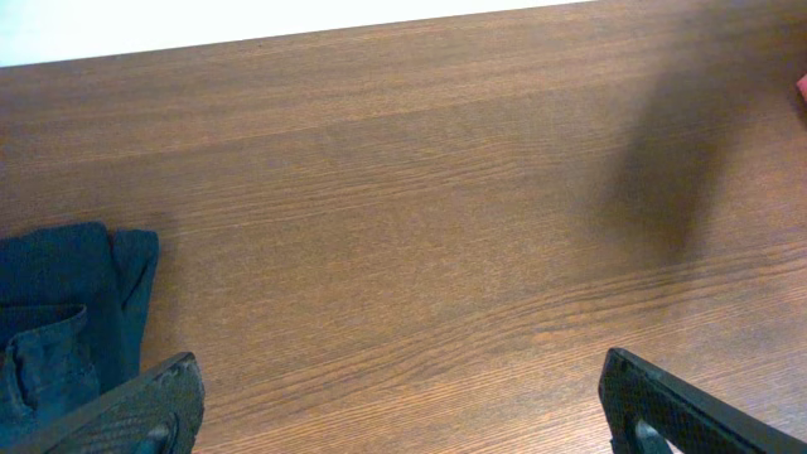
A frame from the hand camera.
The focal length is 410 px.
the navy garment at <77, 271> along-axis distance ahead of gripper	20.5cm
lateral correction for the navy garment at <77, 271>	Left
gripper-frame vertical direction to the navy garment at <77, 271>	Down
